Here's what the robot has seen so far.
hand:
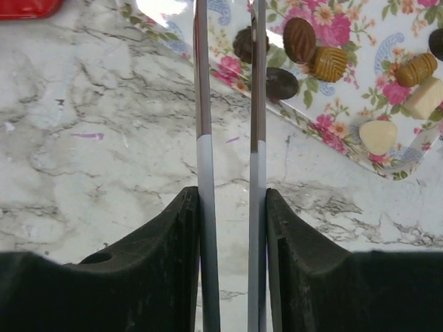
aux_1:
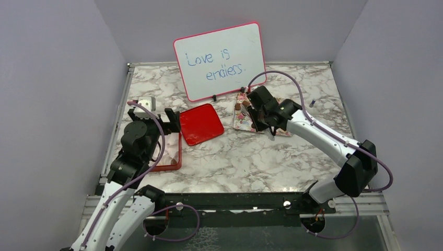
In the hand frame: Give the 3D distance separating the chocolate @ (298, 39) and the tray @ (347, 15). about 5.1 centimetres
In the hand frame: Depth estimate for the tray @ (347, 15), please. about 27.0 centimetres
